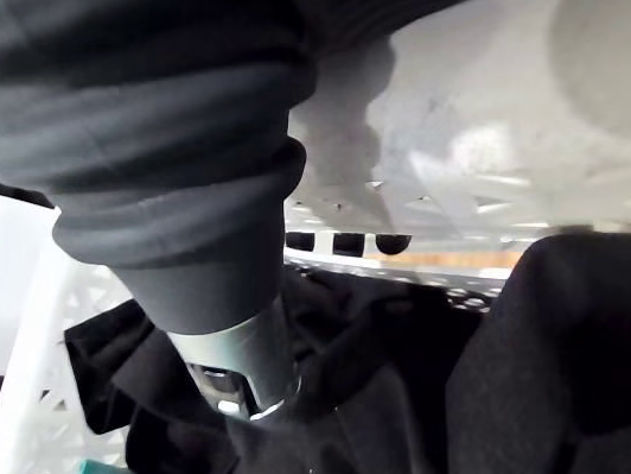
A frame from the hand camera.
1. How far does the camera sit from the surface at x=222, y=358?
70 mm
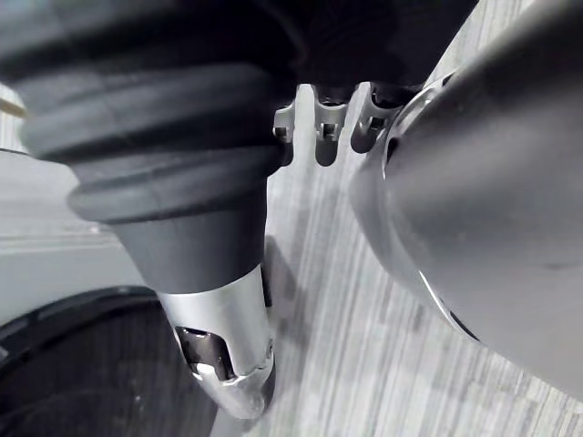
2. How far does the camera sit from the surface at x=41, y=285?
218 mm
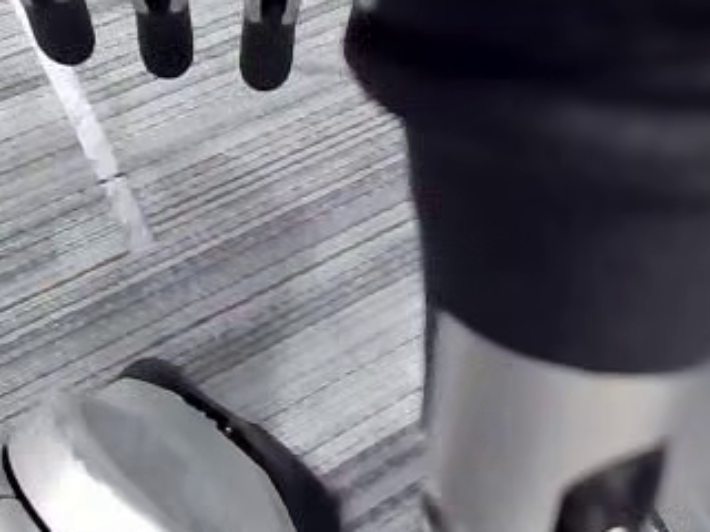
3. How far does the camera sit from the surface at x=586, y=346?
71 mm
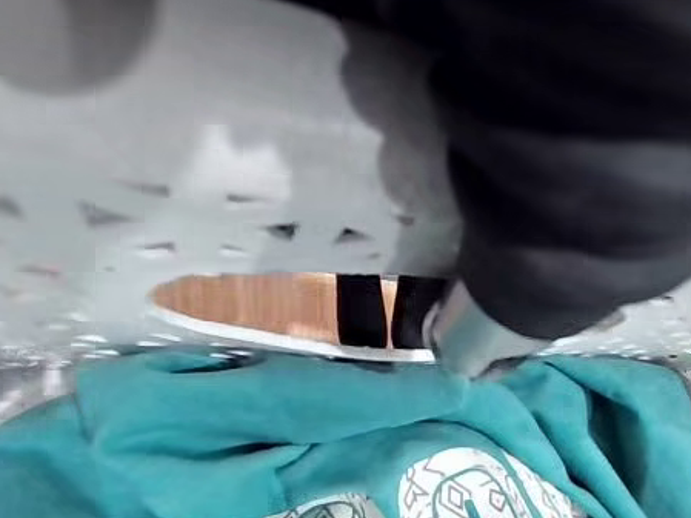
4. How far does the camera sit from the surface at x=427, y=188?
61 mm
